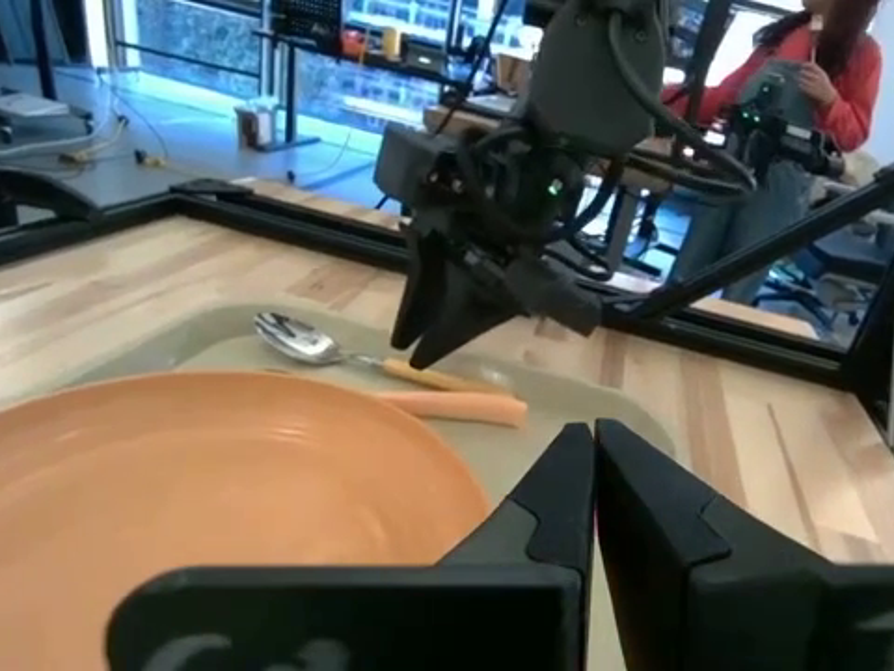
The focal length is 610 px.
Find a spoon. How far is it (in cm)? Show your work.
Location: (295, 338)
Edges: (255, 328), (500, 395)
Size in the image = sqrt((500 - 255)^2 + (395 - 328)^2) = 254 px
Physical size: about 18.4 cm
Depth = focal length * physical size / size in the image = 610 * 18.4 / 254 = 44.2 cm
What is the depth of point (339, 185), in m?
3.510
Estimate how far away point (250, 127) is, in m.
3.825
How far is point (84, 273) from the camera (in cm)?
47.3
